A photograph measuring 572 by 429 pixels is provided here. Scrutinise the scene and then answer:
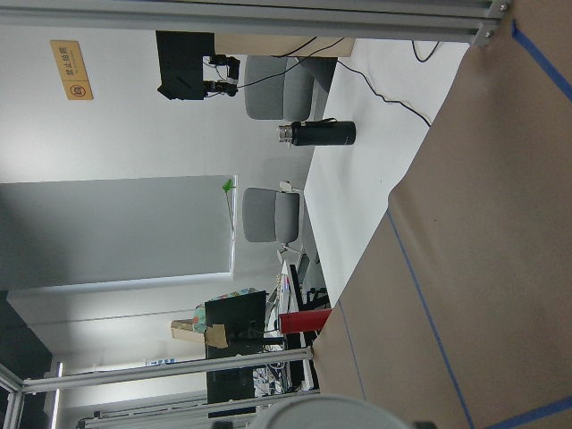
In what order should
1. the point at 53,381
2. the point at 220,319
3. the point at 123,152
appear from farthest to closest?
1. the point at 123,152
2. the point at 220,319
3. the point at 53,381

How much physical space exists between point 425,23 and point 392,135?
53.5 centimetres

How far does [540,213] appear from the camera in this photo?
44.4 cm

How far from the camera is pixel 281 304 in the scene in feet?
7.39

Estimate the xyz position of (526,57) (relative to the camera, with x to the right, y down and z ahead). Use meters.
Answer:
(0.260, -0.169, 0.447)

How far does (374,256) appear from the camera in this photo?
879 millimetres

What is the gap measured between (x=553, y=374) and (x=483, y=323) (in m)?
0.11

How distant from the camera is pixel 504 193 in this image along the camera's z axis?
494 millimetres

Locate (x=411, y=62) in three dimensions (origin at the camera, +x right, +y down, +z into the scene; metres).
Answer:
(0.266, -0.323, 0.882)

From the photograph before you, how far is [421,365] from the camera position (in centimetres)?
71.1

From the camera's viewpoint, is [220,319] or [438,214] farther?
[220,319]

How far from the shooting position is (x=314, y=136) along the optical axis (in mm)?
1182

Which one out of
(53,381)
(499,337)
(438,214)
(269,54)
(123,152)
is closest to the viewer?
(499,337)

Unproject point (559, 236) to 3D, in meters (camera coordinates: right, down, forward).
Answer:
(0.279, 0.024, 0.421)

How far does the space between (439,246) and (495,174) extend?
163 millimetres

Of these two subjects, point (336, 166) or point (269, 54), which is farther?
point (336, 166)

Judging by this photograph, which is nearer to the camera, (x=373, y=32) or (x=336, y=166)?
(x=373, y=32)

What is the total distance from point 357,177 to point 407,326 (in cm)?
55.8

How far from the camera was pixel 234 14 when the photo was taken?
1.357ft

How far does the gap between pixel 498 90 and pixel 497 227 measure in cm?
16.5

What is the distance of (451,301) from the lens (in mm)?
612

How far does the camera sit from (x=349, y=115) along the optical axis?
1.25m

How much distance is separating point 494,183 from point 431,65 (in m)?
0.40
